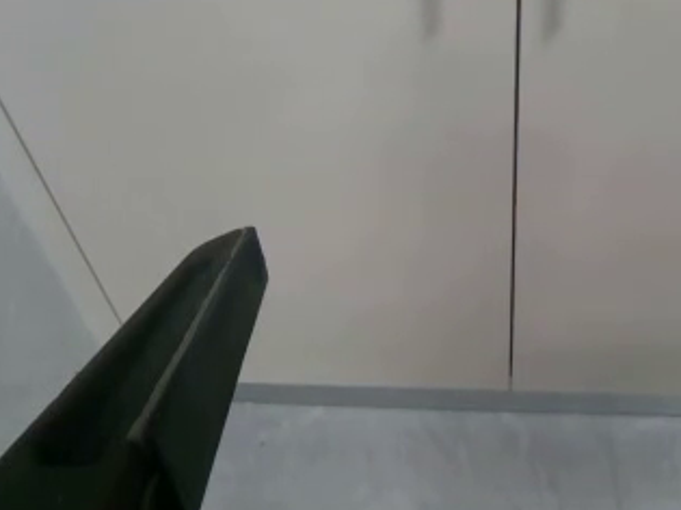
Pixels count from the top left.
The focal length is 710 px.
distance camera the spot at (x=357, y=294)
~0.680 metres
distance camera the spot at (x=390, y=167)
~0.568 metres
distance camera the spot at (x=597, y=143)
~0.511 metres
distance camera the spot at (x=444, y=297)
~0.661 metres
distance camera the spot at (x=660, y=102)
~0.476 metres
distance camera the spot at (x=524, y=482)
~0.791 metres
